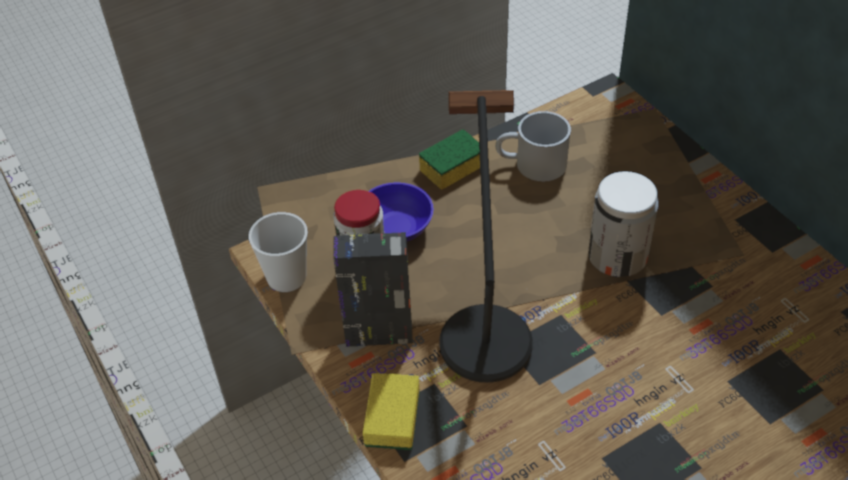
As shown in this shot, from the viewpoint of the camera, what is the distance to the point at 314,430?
2.461m

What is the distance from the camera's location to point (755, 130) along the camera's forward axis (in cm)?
166.6

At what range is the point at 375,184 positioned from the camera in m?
1.723

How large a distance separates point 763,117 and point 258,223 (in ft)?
2.591

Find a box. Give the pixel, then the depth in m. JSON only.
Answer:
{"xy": [373, 288], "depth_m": 1.412}

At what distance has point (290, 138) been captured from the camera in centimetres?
203.7

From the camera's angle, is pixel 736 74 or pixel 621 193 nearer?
pixel 621 193

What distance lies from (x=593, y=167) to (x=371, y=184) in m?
0.364

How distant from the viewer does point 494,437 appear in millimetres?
1402

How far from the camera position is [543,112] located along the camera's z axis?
171.0cm

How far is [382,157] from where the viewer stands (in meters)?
2.218

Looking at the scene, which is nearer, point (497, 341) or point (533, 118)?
point (497, 341)

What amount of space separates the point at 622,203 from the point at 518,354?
257mm

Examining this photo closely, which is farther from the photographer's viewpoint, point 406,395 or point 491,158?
point 491,158

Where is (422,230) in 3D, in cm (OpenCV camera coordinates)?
(-0.2, -1.4, 160.5)

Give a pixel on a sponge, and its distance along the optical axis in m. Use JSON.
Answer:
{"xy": [391, 411], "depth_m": 1.397}

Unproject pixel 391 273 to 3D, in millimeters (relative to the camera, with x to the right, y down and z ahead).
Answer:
(-43, 44, 1390)

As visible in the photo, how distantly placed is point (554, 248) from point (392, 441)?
421 mm

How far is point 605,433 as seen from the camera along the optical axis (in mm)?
1401
